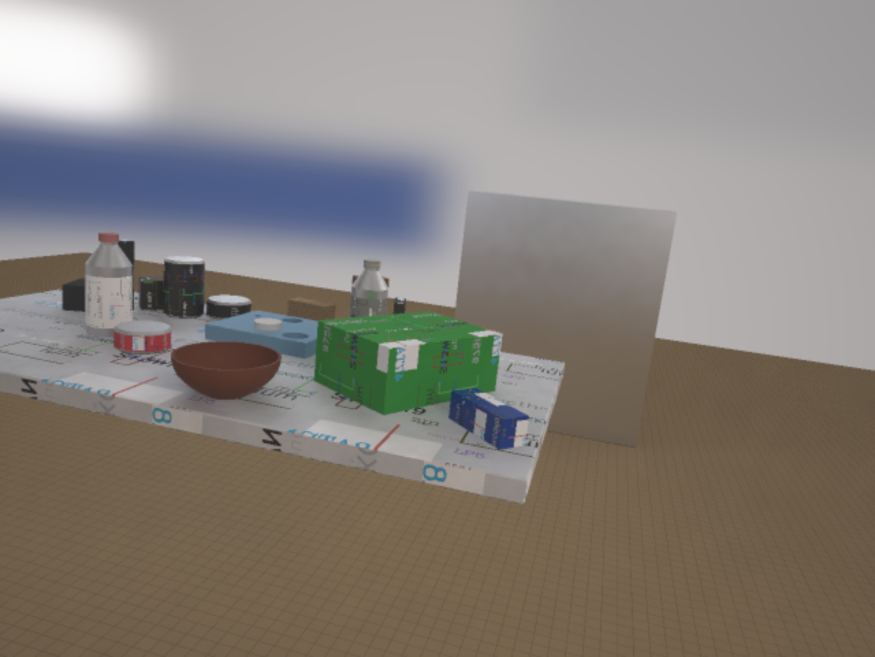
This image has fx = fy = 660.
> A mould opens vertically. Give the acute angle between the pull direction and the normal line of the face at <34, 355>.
Around 0°
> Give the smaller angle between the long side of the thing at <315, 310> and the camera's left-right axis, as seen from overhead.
Around 25°
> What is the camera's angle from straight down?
Around 78°
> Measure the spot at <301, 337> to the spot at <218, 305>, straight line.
Around 239 millimeters
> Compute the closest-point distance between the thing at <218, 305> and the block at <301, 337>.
Around 36 millimeters
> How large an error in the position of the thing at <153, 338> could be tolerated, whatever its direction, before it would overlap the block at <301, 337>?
Around 69 millimeters
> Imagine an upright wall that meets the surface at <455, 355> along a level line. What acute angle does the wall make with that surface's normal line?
Around 90°
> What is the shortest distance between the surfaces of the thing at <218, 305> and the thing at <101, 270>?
Around 171 millimeters
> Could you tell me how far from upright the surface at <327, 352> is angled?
Around 0°
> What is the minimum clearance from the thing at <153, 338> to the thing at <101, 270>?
Around 36 millimeters
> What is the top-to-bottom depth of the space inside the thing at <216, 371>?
Around 50 millimeters
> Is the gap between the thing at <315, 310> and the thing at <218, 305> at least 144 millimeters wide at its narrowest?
No
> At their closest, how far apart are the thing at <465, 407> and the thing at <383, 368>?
Around 49 millimeters
